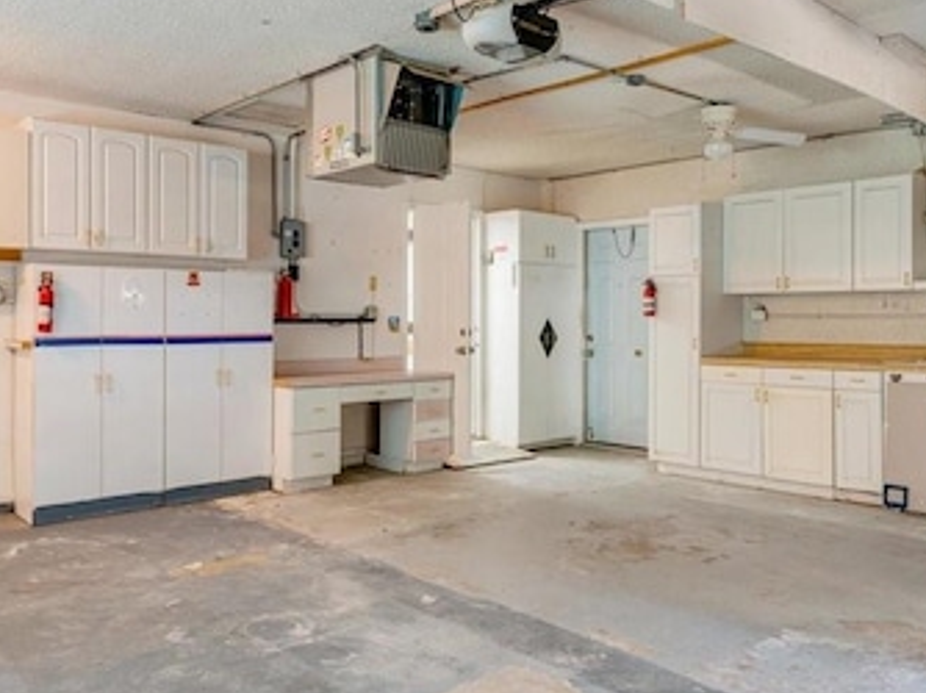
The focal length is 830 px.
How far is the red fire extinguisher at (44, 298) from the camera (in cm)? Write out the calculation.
Edges: (46, 269), (44, 334)
Actual size ≈ 38.6 cm
Size in pixels = sqrt((46 - 44)^2 + (334 - 269)^2) = 65 px
Distance from the camera = focal length * actual size / size in pixels = 830 * 38.6 / 65 = 492.9 cm
